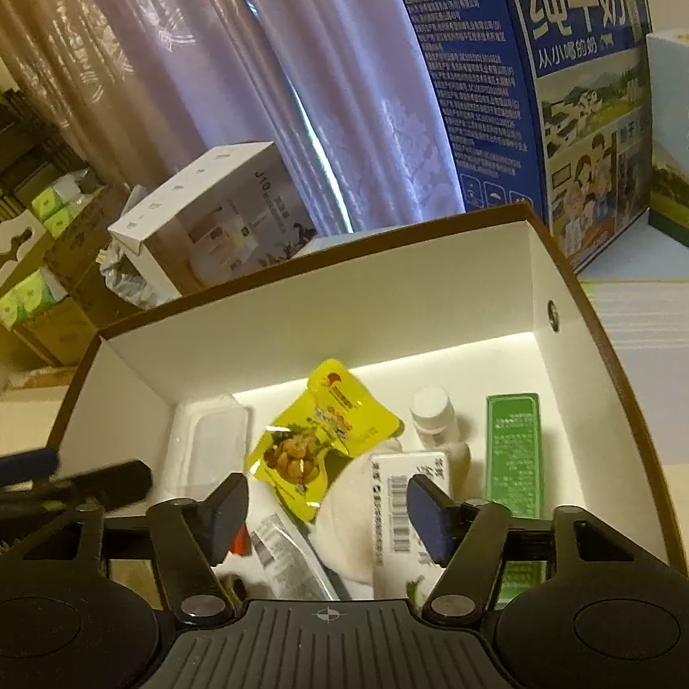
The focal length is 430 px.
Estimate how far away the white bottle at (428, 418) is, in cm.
26.2
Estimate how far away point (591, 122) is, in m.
0.223
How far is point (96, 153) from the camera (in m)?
1.362
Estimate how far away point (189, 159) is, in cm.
132.3
